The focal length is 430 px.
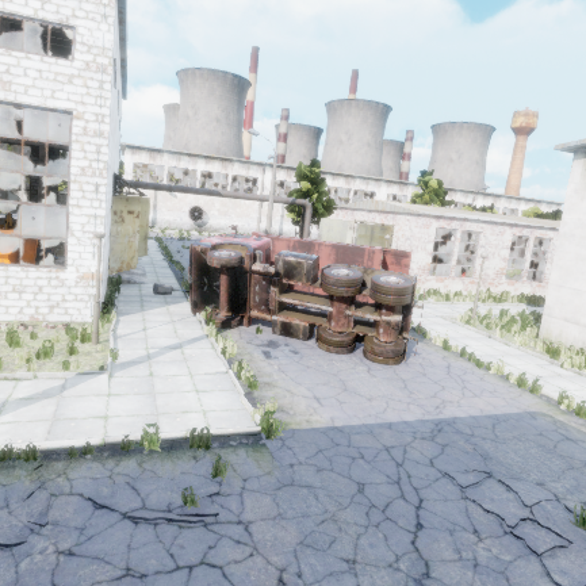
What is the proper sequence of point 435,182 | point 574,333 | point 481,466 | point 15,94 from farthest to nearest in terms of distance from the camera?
point 435,182 → point 574,333 → point 15,94 → point 481,466

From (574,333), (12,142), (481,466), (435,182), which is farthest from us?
(435,182)

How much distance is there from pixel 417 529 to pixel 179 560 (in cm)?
356

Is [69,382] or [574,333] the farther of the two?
[574,333]

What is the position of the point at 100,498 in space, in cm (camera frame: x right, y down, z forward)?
(-290, 306, 655)

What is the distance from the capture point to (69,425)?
8.41 meters

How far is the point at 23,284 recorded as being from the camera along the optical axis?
13719mm

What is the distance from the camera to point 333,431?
9.55m

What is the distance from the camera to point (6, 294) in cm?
1360

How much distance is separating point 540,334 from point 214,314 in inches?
534

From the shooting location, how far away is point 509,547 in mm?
6863

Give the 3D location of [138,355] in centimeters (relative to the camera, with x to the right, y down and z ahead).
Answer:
(-446, 175, 1233)

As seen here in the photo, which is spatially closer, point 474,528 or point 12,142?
point 474,528

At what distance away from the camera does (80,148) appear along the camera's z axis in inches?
527

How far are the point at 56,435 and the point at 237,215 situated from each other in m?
50.7

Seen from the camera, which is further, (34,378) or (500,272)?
(500,272)

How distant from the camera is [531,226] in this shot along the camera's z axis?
3046 centimetres

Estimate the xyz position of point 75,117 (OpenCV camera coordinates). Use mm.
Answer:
(-6991, -5640, 13133)

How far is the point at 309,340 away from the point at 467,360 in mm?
5501

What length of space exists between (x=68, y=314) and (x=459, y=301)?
21437 mm

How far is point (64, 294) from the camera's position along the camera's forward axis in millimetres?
14239

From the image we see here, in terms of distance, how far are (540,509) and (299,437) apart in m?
4.27

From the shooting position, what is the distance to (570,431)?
435 inches
